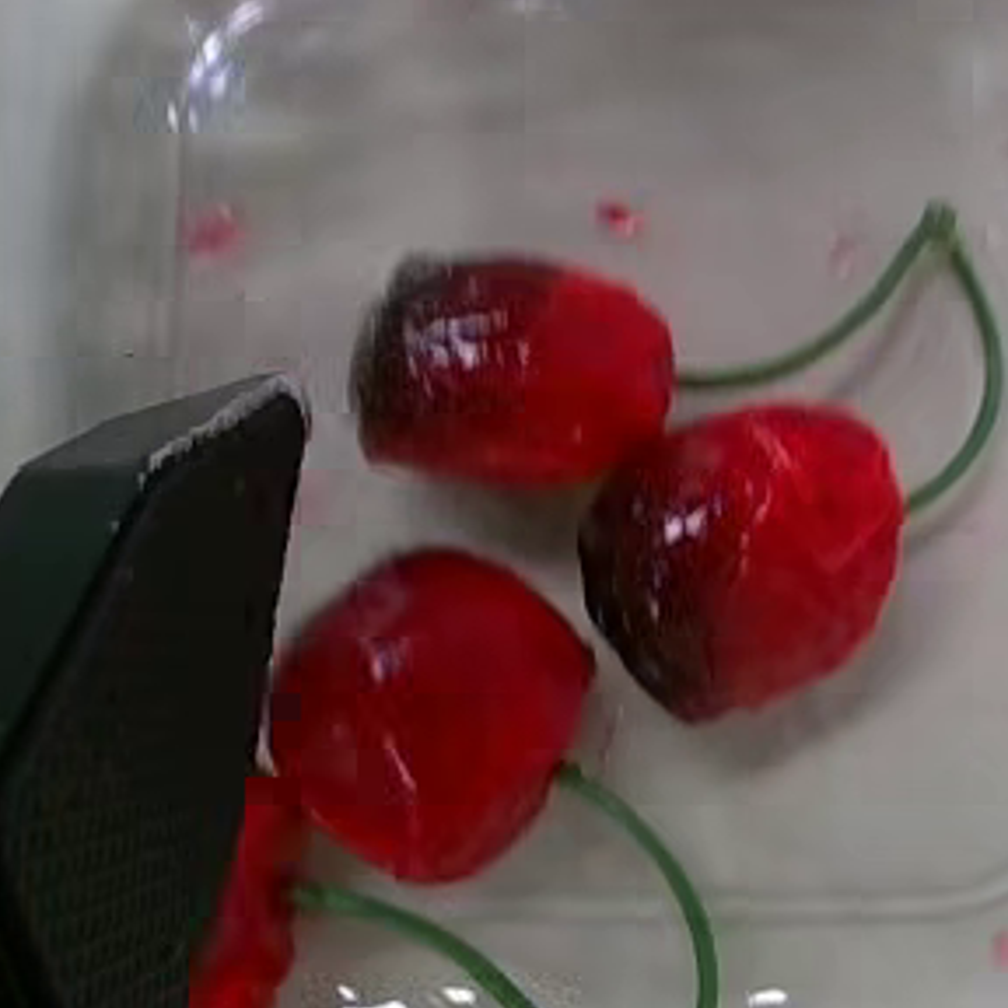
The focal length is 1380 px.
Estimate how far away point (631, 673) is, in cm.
13.8
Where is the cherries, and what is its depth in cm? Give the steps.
Location: (722, 547)
Endpoints: (585, 602), (903, 515)
Size in pixels = sqrt((903 - 585)^2 + (602 - 515)^2) = 330 px
Real size ≈ 3.3 cm
Distance = focal length * real size / size in pixels = 1380 * 3.3 / 330 = 13.8 cm
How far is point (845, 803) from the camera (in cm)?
14.0
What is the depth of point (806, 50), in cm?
15.4
